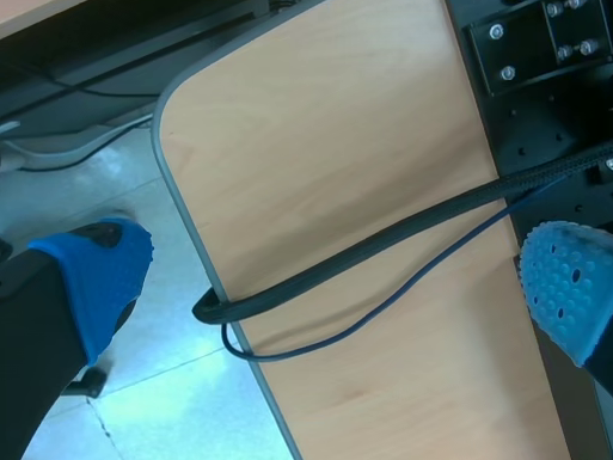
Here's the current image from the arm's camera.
<question>Given point x=568, y=452 and point x=478, y=146, return the one farther from the camera.</question>
<answer>point x=568, y=452</answer>
<question>Give the depth of point x=359, y=459 relative to the camera. Give it in centimeters. Just the number.</question>
<answer>42.4</answer>
<question>Distance from camera to point x=435, y=232: does it exceed 60 cm? Return a boolean.</question>
<answer>false</answer>
<question>Can you tell if point x=161, y=308 is more than 240 cm away from the camera? Return a boolean.</question>
<answer>false</answer>
<question>How far does point x=393, y=447 lie from the point of view of this shot in centimeters? Just the number.</question>
<answer>42.3</answer>
